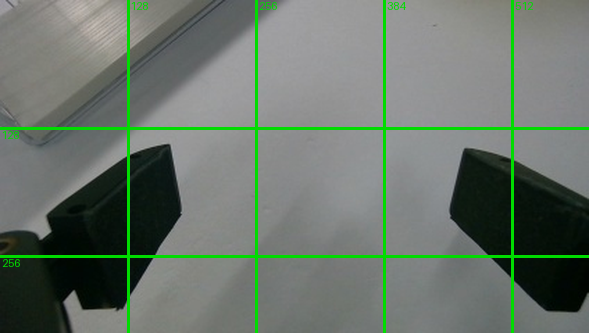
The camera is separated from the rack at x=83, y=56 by 202 millimetres.
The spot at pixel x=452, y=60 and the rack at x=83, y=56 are 234 millimetres apart.
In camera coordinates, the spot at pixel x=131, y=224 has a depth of 74 millimetres.
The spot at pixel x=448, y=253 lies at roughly 122 millimetres from the camera.
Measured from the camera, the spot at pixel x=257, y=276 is 129 millimetres away.
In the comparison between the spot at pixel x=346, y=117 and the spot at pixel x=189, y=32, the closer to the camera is the spot at pixel x=346, y=117.
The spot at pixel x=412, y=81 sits 166 millimetres from the camera.
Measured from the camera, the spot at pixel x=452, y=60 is 168 millimetres away.
